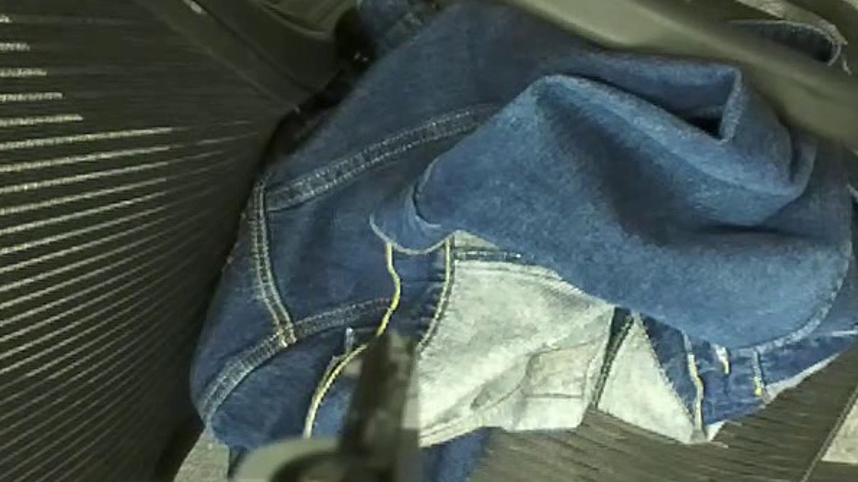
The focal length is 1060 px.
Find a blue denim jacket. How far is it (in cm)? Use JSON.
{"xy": [551, 199], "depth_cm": 45.4}
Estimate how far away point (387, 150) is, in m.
0.601
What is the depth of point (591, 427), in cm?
81.6
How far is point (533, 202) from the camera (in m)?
0.455
